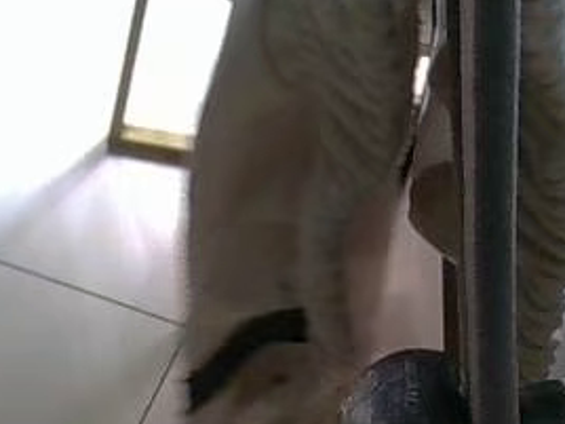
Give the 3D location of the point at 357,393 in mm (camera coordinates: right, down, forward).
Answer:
(8, 19, 87)

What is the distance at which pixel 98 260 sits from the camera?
1009 millimetres

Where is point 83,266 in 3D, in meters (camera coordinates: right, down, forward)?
(-0.220, 0.063, 1.003)

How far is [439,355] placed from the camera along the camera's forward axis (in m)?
0.087

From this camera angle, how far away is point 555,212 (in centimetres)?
9.1

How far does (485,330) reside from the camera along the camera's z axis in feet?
0.231

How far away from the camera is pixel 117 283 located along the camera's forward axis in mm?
993

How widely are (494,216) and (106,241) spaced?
3.216ft

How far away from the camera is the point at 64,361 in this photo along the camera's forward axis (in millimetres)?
942

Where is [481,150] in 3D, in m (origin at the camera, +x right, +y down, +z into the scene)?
(0.016, -0.005, 0.068)

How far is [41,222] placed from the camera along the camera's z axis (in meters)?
1.037

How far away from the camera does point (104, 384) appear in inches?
36.50

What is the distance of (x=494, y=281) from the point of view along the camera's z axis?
6.9 centimetres
